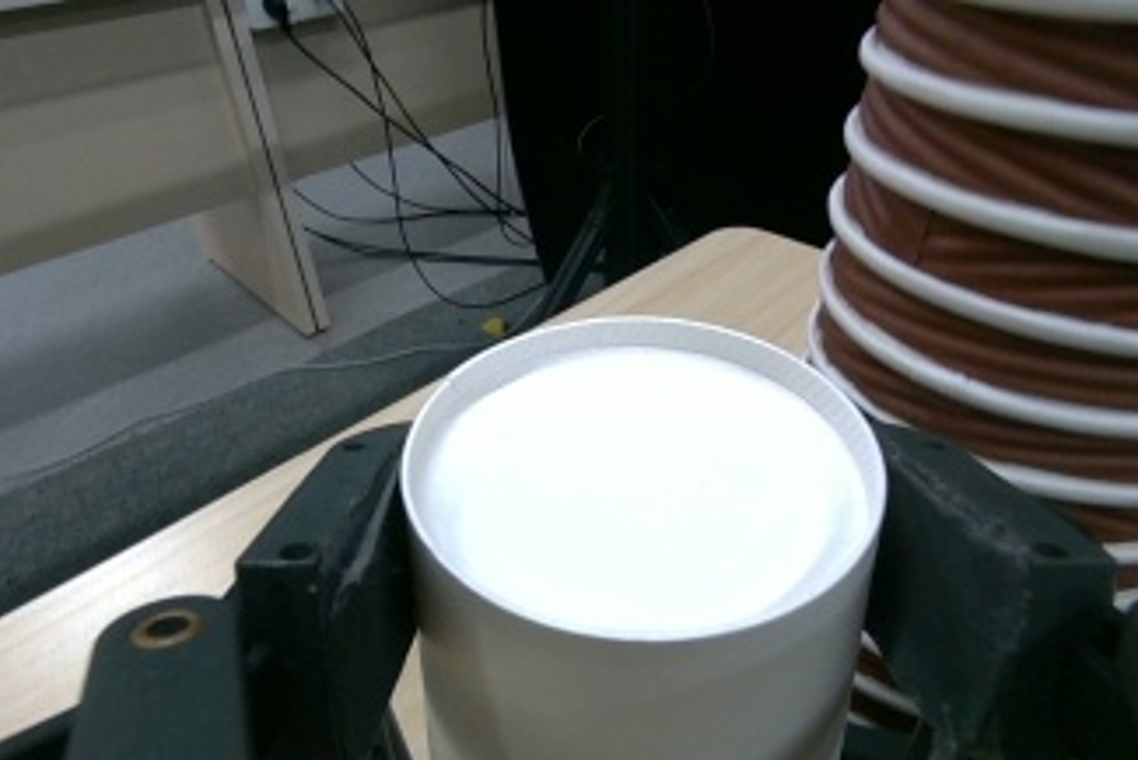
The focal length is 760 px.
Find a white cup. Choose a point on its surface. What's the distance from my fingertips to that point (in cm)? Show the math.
Where the fingertips would meet: pixel (639, 472), depth ~ 11.4 cm
White cup: pixel (642, 464), depth ~ 9.2 cm
Forward = object depth - fingertip depth = 9.2 - 11.4 = -2.2 cm
Right of the fingertips ~ -0.1 cm
Down from the fingertips ~ -0.2 cm
Straight-line distance = sqrt(forward**2 + right**2 + down**2) = sqrt((-2.2)**2 + (-0.1)**2 + (-0.2)**2) = 2.2 cm
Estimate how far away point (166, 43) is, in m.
1.192
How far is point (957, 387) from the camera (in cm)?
12.4
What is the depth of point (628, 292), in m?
0.438
